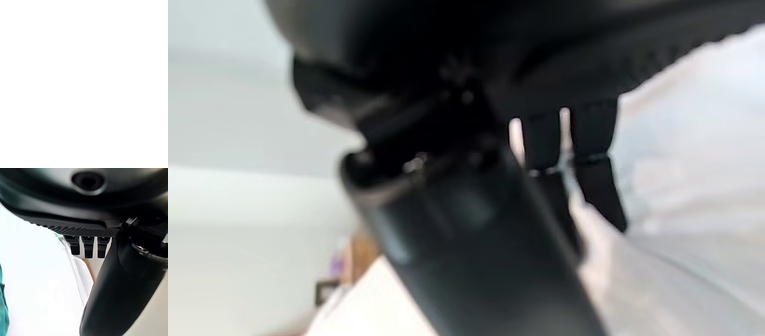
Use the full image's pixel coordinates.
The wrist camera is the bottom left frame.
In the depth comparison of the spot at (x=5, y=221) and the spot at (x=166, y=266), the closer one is the spot at (x=166, y=266).
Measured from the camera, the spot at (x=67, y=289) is 0.665 m away.
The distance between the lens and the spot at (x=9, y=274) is 0.311 m.
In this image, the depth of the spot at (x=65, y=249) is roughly 1.104 m.
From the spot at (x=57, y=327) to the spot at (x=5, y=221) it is 0.415 m.
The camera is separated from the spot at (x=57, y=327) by 0.389 m.
